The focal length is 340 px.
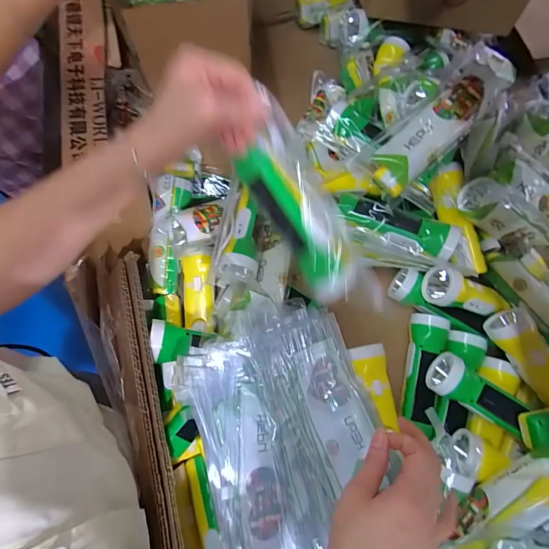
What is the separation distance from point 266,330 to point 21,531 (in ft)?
0.880

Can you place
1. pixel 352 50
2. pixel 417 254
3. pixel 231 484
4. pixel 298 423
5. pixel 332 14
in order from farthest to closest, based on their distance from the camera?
pixel 332 14, pixel 352 50, pixel 417 254, pixel 298 423, pixel 231 484

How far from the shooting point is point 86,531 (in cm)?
19.7

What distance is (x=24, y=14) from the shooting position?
11.21 inches

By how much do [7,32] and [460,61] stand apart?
47.4cm

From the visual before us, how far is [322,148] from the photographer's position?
478 millimetres

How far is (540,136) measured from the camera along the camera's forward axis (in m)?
0.429

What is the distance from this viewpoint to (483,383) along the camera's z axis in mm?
416

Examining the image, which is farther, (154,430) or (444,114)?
(444,114)

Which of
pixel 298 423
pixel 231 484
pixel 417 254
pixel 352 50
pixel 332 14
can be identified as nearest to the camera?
pixel 231 484

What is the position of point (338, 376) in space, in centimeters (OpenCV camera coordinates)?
(8.3, 13.2, 43.8)

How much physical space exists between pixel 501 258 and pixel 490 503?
1.006 feet

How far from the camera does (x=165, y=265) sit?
18.58 inches

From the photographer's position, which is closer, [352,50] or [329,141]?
[329,141]

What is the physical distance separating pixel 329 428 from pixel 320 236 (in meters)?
0.236

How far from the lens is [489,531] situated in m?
0.333

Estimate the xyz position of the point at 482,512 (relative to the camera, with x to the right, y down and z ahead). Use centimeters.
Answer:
(21.6, 24.6, 35.2)

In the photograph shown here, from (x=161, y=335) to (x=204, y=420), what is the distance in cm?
11.5

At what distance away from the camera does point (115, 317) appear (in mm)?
415

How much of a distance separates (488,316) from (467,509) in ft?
0.764

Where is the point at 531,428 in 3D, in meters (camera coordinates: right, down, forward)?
(0.288, 0.172, 0.382)

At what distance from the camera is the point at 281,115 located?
29.1cm

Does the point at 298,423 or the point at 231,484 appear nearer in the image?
the point at 231,484
